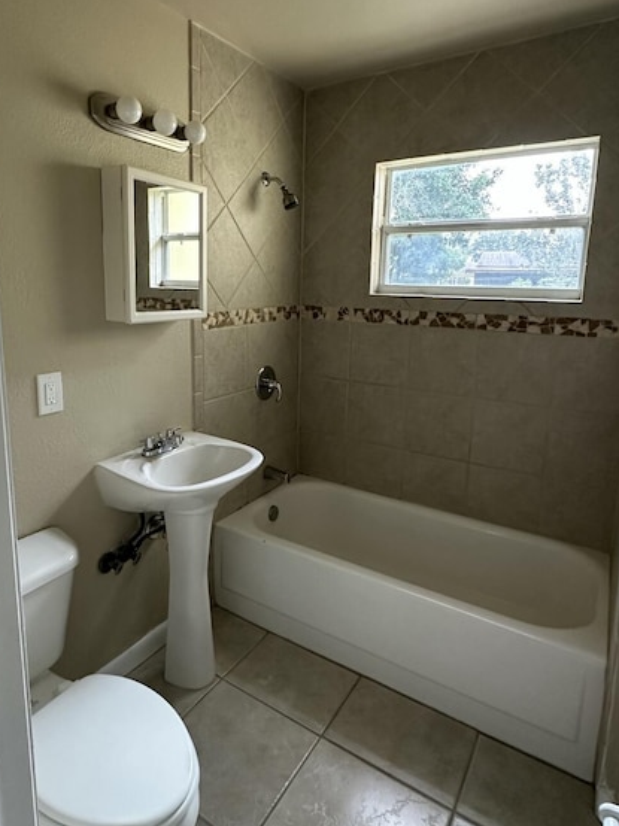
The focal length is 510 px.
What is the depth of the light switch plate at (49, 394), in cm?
160.0
